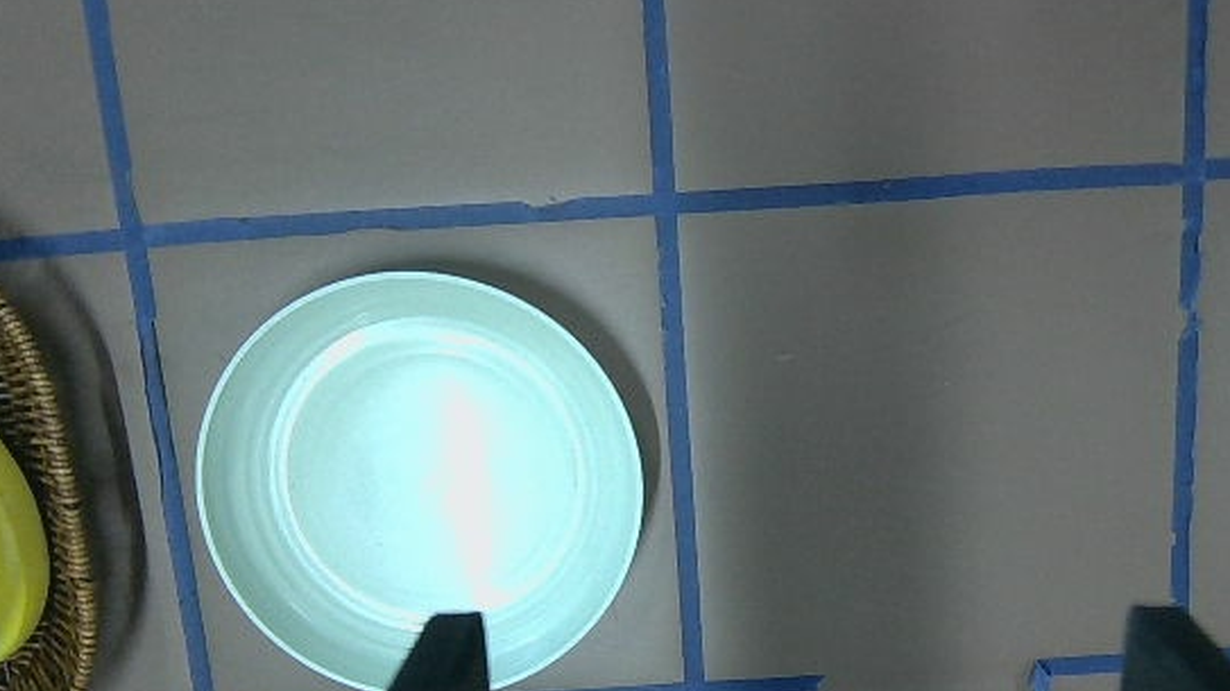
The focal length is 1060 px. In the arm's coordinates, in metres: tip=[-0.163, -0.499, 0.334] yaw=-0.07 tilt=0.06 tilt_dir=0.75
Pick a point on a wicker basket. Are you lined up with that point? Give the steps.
Wicker basket: at (55, 565)
Going straight down, the gripper lands at: (739, 349)
Error right in the picture ≈ -0.311 m
Error up in the picture ≈ -0.090 m
Picture right, in the arm's axes = (cos(yaw), sin(yaw)) = (cos(-0.07), sin(-0.07)) = (0.998, -0.070)
Picture up, in the arm's axes = (-sin(yaw), cos(yaw)) = (0.070, 0.998)
Move = error right · picture right + error up · picture up = -0.311 · (0.998, -0.070) + (-0.090) · (0.070, 0.998) = (-0.317, -0.068) m
New position = tip + move = (-0.163, -0.499) + (-0.317, -0.068) = (-0.480, -0.567) m
Distance to move = √((-0.317)² + (-0.068)²) = 0.324 m
Lined up (within 0.02 m)? 0.324 ≥ 0.02, so no
